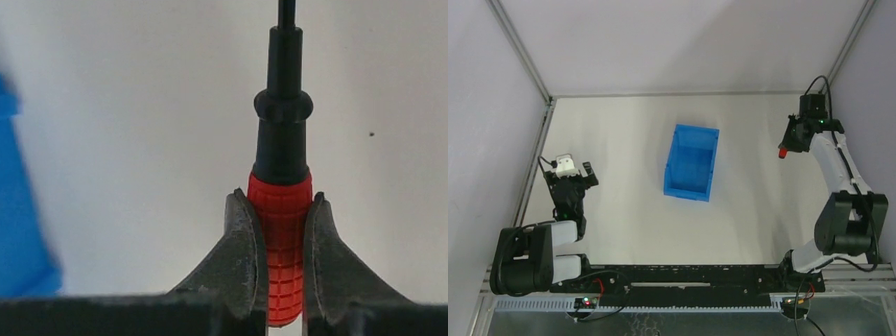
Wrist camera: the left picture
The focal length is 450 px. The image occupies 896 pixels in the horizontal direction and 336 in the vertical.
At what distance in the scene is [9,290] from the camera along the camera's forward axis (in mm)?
332

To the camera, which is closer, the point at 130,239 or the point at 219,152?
the point at 219,152

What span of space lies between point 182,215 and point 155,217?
0.020m

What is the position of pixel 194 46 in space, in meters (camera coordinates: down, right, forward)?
(-0.077, -0.018, 0.288)

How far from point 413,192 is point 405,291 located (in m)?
0.073

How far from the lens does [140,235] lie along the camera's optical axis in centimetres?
34.4

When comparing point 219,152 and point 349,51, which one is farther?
point 219,152

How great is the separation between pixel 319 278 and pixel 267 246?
1.9 cm

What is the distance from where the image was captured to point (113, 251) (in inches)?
13.96

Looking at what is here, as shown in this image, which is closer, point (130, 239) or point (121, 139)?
point (121, 139)

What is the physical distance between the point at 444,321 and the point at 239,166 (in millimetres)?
273

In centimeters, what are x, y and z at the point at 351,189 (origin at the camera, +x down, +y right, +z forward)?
(1.4, 8.4, 28.7)

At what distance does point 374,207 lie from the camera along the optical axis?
0.286m

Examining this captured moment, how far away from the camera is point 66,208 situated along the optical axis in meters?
0.355

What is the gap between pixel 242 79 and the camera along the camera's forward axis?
0.286 meters

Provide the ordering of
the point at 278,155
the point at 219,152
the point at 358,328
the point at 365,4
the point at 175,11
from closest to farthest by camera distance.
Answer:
the point at 358,328 → the point at 278,155 → the point at 365,4 → the point at 175,11 → the point at 219,152

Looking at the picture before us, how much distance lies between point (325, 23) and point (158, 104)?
0.121m

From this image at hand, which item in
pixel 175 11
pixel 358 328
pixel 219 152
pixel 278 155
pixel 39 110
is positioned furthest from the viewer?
pixel 39 110

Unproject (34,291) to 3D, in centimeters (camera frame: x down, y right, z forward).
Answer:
(8.8, -13.3, 34.6)

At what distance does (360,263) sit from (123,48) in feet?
0.835

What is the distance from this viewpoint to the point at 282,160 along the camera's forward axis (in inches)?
4.61

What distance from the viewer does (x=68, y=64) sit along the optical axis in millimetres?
318

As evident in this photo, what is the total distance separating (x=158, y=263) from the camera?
13.64 inches
